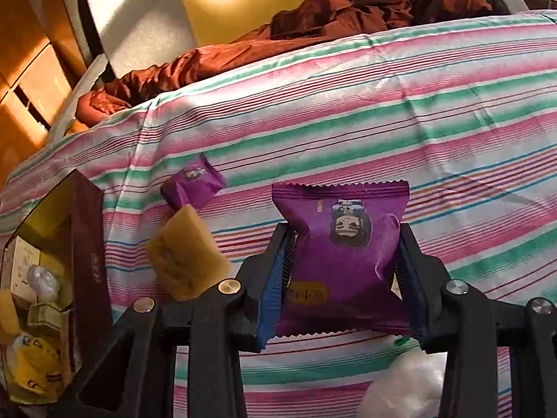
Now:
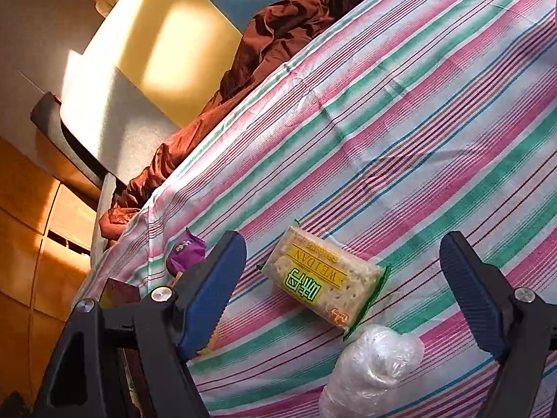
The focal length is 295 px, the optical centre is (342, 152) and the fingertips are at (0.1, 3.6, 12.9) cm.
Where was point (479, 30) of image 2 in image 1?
out of view
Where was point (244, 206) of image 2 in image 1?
[287, 159]
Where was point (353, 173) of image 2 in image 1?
[432, 179]
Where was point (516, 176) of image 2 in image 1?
out of view
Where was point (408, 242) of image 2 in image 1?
[473, 264]
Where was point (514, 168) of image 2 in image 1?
out of view
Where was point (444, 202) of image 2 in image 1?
[511, 240]
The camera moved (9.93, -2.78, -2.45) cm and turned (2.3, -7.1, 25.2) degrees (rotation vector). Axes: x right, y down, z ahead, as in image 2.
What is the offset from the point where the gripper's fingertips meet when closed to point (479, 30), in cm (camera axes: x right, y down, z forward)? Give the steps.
Same point in image 1: out of view, so can't triangulate
Depth by eye: about 26.3 cm
Right of the camera: about 14.2 cm
Down from the camera: about -12.6 cm
Offset = (right, down, depth) - fingertips = (14.2, -12.6, 26.3) - (0.1, 3.6, 12.9) = (14.1, -16.2, 13.4) cm
Between the fingers? no
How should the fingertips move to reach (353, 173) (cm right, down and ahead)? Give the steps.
Same point in image 1: (432, 179)
Lens distortion: small
With the camera's turn undone = (432, 179) rotated by (-2.3, 7.1, -25.2) degrees = (479, 141)
Parallax in x = 479 - 353 = 126 px
Pixels from centre = 479 - 342 = 137 px
Depth = (focal length * move right - pixels from centre * move ahead) / parallax = (295 * 9.93 - 137 * (-2.45)) / 126 = (2929.35 - (-335.65)) / 126 = 3265 / 126 = 25.9 cm
Right of the camera = (x - centre x) * depth / focal length = (353 - 342) * 25.9 / 295 = 1.0 cm
Down from the camera = (y - centre y) * depth / focal length = (173 - 152) * 25.9 / 295 = 1.8 cm
Offset = (right, down, depth) - fingertips = (1.0, 1.8, 25.9) - (0.1, 3.6, 12.9) = (0.9, -1.8, 13.0) cm
Between the fingers? no
